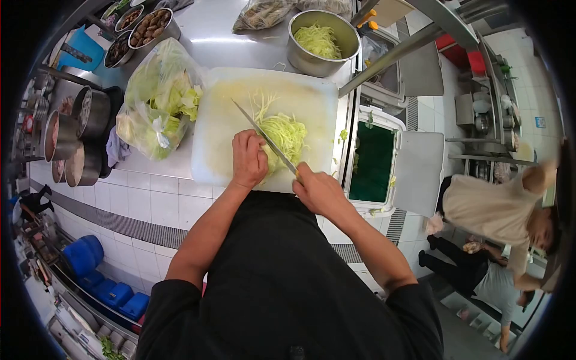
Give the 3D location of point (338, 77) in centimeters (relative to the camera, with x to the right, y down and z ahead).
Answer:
(15.8, -34.9, 50.2)

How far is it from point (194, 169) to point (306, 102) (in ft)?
1.20

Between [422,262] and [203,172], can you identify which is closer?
[203,172]

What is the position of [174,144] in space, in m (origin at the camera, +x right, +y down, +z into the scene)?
(-0.310, -0.112, 0.422)

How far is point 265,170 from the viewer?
16.15 inches

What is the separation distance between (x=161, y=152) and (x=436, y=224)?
2.27m

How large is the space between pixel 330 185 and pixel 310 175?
0.144 ft

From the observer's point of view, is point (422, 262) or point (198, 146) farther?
point (422, 262)

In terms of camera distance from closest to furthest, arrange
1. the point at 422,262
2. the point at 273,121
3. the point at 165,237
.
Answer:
1. the point at 273,121
2. the point at 165,237
3. the point at 422,262

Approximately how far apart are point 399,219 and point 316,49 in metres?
1.76

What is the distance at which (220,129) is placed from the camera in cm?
46.0

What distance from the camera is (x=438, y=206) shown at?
0.76m

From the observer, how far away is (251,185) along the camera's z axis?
423mm

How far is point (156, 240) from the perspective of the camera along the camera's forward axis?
1.32 meters

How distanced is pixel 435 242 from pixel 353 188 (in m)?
1.65

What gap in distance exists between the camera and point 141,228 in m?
1.29

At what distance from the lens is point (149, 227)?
130.9 centimetres

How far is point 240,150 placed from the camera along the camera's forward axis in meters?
0.39

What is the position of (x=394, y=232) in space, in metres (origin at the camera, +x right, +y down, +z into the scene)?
(1.103, 0.491, 1.677)

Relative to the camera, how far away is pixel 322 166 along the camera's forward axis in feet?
1.69

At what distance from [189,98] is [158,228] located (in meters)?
1.43

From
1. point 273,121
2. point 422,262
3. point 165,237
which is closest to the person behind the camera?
point 273,121
